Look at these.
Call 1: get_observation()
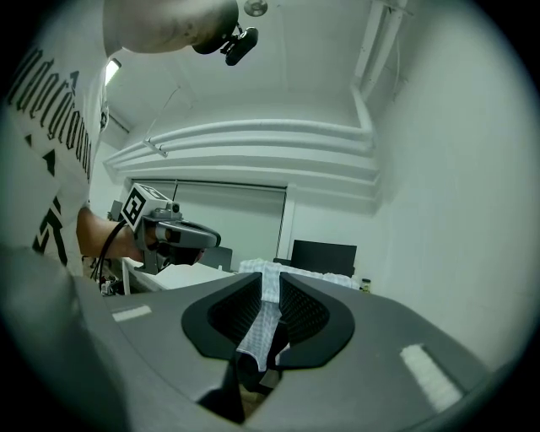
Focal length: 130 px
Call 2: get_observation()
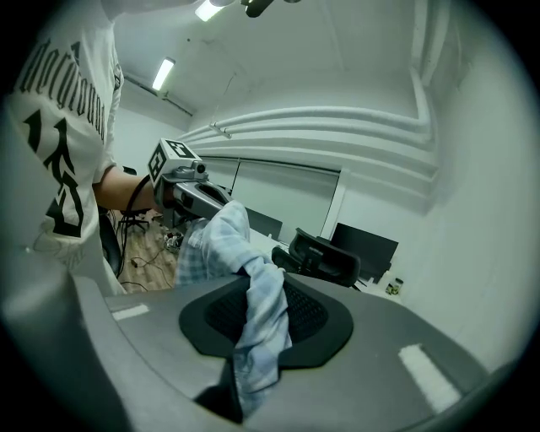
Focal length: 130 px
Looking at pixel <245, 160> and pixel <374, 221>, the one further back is pixel <245, 160>.
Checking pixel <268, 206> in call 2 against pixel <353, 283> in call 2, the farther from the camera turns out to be pixel <268, 206> in call 2.
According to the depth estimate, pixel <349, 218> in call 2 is 112.7 cm from the camera.
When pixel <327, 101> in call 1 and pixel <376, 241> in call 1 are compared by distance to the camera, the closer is pixel <376, 241> in call 1.
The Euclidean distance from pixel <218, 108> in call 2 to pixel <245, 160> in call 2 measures 156.0 cm.
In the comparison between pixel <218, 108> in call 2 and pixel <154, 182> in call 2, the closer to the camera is pixel <154, 182> in call 2.
